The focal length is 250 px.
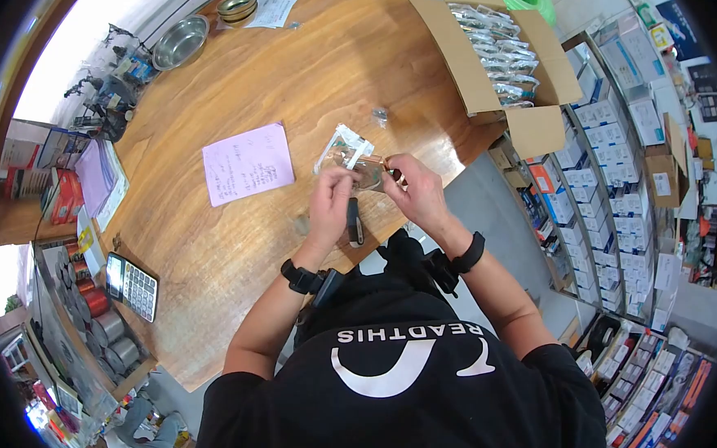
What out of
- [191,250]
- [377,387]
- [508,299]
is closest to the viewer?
[377,387]

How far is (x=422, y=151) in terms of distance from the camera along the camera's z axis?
0.504 metres

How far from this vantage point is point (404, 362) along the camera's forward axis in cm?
20.1

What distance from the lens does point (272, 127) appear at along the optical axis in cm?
45.9

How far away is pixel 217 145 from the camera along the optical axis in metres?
0.449

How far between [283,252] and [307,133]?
0.247 m

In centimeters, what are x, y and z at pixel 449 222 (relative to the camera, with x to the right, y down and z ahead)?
(12.3, -0.2, 32.5)

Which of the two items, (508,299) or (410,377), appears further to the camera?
(508,299)

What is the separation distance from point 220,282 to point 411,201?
1.421 feet

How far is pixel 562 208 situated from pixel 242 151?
1.390 m

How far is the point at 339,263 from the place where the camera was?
1.631 ft

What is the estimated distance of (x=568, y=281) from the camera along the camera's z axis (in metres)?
1.352

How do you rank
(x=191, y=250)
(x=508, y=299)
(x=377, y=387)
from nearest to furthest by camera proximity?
1. (x=377, y=387)
2. (x=508, y=299)
3. (x=191, y=250)

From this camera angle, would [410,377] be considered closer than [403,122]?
Yes

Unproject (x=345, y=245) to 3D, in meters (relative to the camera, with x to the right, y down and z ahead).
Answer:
(-0.026, 0.042, 0.495)

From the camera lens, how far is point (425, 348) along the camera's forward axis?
8.26 inches

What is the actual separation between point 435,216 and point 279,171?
12.32 inches

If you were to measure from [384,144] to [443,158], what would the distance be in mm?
132

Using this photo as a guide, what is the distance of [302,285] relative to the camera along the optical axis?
34.6 centimetres

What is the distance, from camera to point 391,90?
486 mm

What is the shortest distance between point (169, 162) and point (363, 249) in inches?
18.91

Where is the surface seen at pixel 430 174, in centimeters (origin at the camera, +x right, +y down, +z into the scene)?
(9.4, -6.5, 31.6)

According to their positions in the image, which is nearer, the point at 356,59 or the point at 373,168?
the point at 373,168
